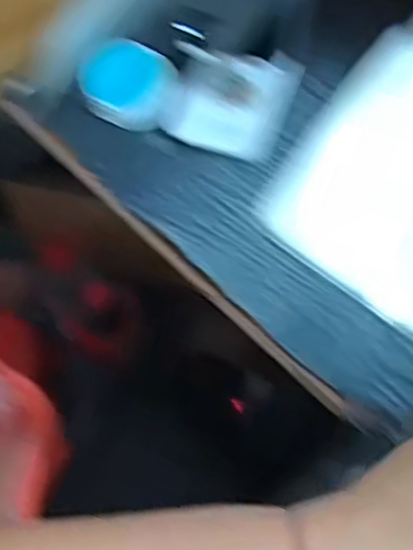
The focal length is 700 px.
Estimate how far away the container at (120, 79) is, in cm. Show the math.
Edge pixels: (80, 66), (166, 103)
Real size ≈ 6.9 cm
Size in pixels = sqrt((166 - 80)^2 + (103 - 66)^2) = 94 px
Depth = focal length * real size / size in pixels = 700 * 6.9 / 94 = 51.4 cm
